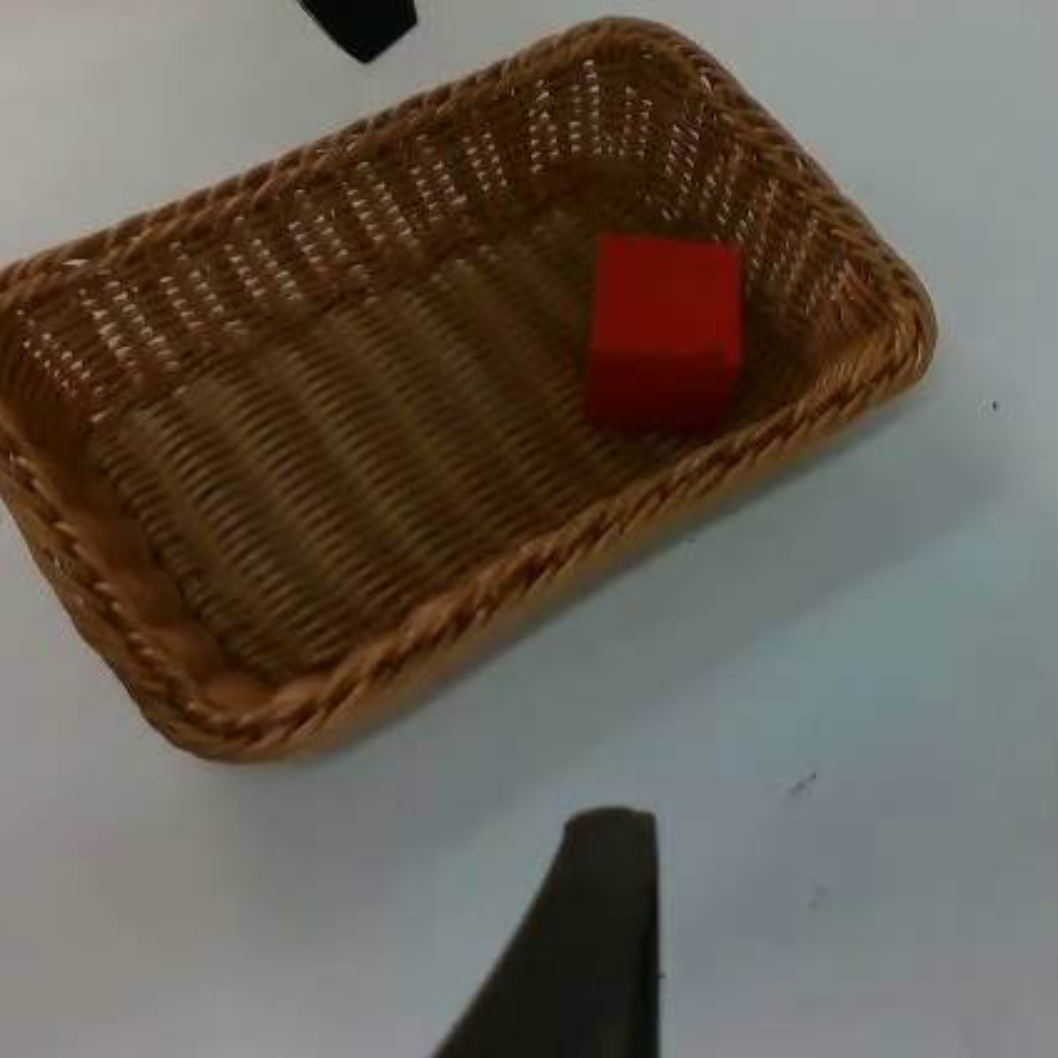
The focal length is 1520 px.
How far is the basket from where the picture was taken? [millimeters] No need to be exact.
547 mm

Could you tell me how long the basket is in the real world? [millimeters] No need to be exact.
295 mm

